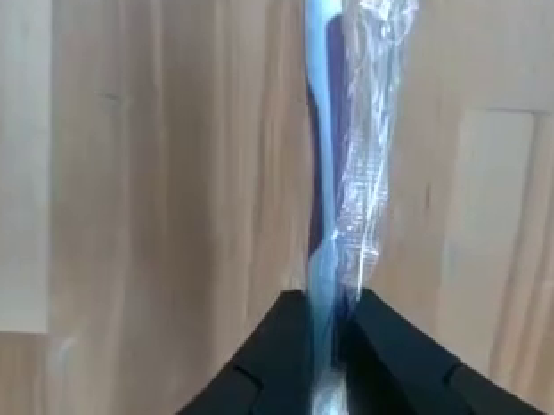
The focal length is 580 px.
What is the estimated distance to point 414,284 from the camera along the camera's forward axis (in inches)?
5.12

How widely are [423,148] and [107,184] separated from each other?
0.068 m

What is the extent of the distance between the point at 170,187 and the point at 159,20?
0.112 feet

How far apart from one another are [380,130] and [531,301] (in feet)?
0.176

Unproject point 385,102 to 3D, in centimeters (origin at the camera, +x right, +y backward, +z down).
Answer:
(2.3, -12.3, -2.2)

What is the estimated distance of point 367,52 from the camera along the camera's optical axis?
12.1 centimetres

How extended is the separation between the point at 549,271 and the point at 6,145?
0.401 ft

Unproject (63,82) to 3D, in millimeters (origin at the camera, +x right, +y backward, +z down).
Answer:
(-44, -118, -25)

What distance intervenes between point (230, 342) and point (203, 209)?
31mm

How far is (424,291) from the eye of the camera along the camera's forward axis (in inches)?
5.14

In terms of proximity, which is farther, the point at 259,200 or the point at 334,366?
the point at 259,200

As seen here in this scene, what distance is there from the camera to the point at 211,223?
125 millimetres

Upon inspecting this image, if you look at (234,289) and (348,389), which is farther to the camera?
(234,289)

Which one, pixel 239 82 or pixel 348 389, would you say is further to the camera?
pixel 239 82

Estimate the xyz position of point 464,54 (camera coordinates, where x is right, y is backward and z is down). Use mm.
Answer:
(40, -123, -33)

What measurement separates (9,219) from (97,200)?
0.019 metres

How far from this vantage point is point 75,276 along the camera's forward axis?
12.4 centimetres

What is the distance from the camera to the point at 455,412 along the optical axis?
0.202 feet

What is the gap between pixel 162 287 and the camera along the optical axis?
0.413 feet

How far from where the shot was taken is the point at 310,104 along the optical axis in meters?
0.122

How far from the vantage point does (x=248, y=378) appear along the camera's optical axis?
0.229ft
